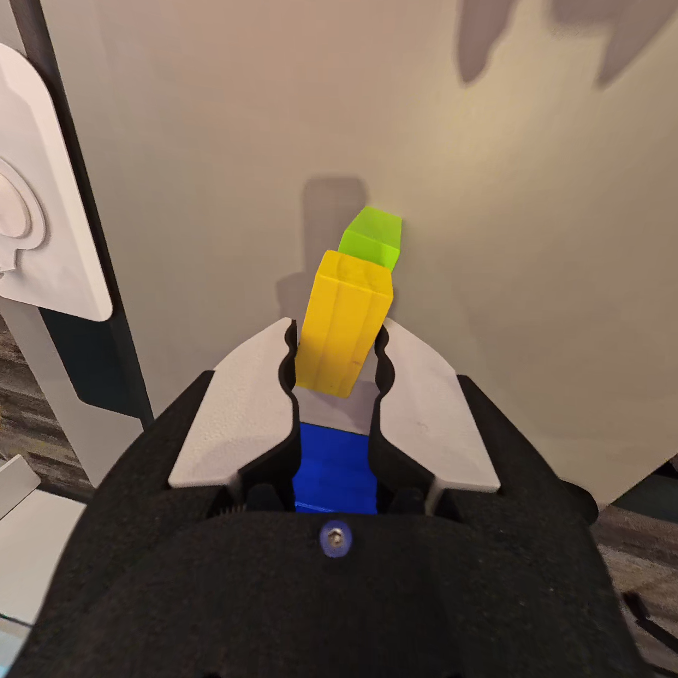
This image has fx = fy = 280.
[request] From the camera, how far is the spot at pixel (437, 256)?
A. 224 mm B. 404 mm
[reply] A
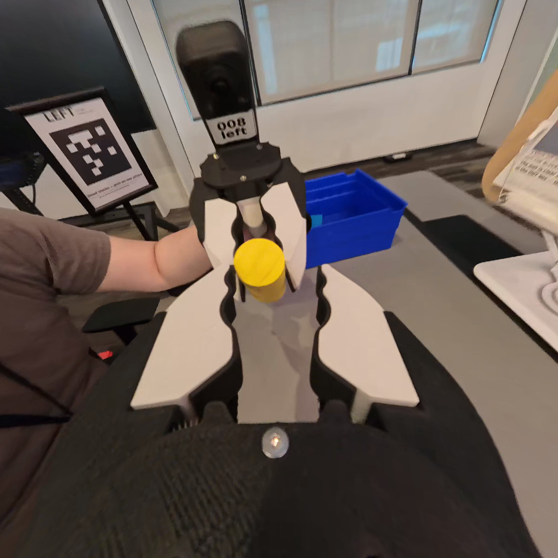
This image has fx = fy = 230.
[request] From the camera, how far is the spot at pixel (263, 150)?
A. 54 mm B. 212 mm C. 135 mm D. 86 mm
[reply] B
